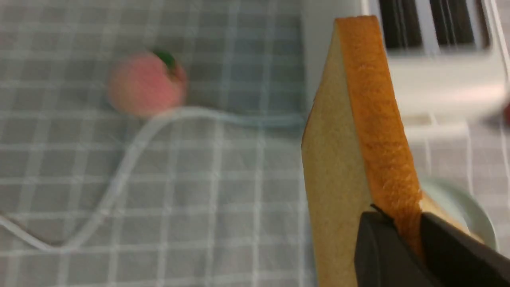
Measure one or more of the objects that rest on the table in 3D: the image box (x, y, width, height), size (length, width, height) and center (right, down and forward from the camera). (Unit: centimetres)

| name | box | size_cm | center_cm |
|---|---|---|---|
| pink peach | [108, 53, 79, 65] | [6.9, 6.5, 7.0] | [-11.0, -5.3, 38.9] |

